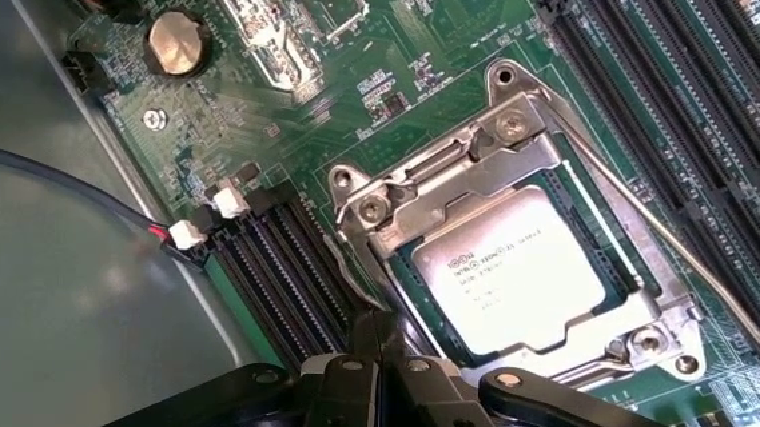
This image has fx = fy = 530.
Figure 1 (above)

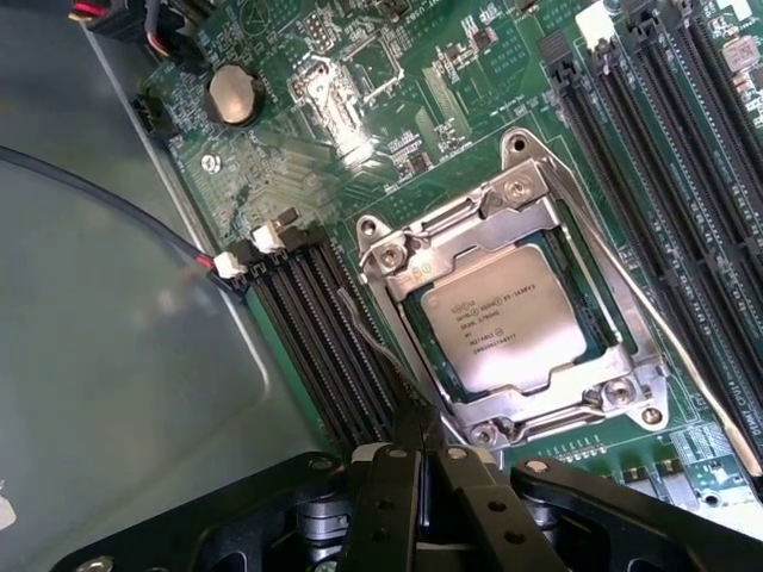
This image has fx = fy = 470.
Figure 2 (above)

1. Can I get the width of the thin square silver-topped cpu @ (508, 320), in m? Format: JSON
{"result_m": 0.043}
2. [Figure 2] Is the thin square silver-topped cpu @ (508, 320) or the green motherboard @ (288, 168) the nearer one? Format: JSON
{"result": "thin square silver-topped cpu"}
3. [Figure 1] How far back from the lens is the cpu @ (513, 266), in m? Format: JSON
{"result_m": 0.147}
